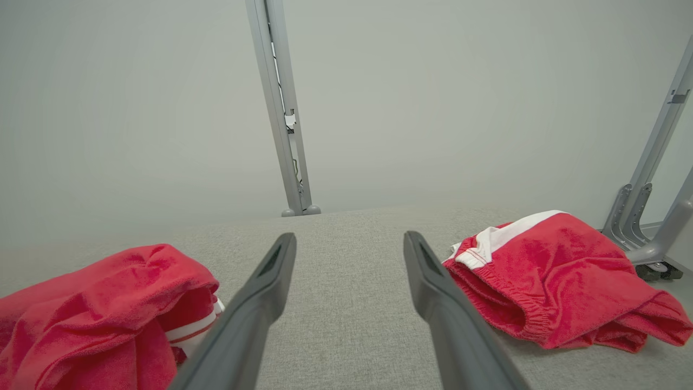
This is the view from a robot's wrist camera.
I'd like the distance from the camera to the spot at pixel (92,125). 25 inches.
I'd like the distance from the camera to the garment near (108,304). 6 inches.
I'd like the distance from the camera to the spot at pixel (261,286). 3 inches.
